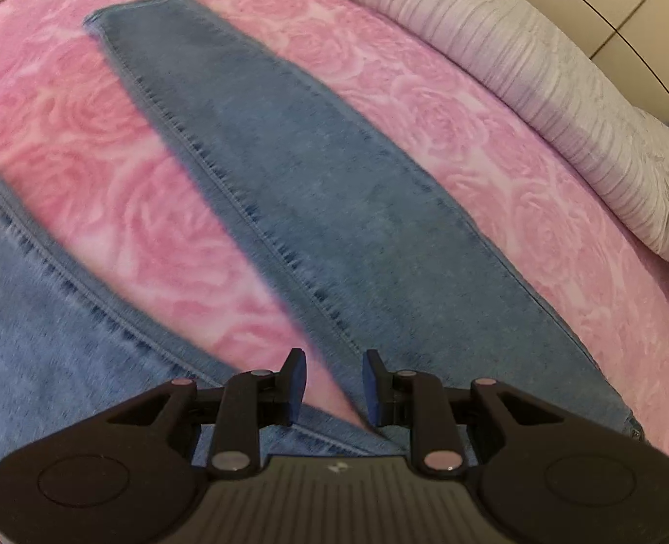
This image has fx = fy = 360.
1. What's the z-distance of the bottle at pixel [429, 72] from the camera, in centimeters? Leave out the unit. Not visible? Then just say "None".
None
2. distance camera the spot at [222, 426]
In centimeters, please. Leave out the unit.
7.5
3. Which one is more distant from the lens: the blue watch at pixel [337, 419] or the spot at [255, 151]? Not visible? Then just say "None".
None
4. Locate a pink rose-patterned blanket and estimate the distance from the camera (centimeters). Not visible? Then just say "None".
[101, 154], 23.0 cm
